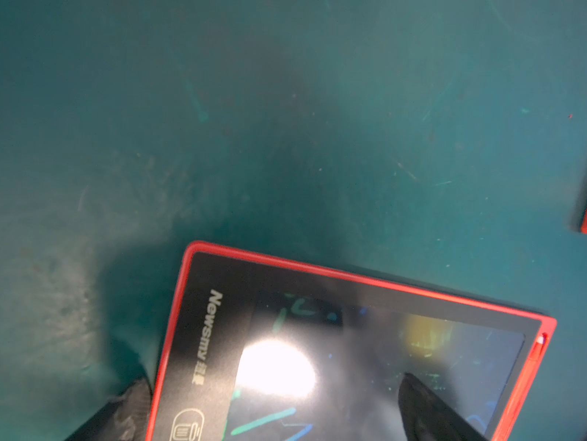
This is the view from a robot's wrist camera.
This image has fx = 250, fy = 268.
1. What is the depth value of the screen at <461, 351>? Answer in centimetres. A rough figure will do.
Approx. 14cm.
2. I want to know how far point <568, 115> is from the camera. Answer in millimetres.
Approx. 130mm.
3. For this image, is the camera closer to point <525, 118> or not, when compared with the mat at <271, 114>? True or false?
False.
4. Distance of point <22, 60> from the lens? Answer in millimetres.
Approx. 62mm.
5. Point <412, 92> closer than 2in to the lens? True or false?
False.
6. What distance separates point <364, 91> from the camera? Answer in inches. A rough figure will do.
Approx. 4in.
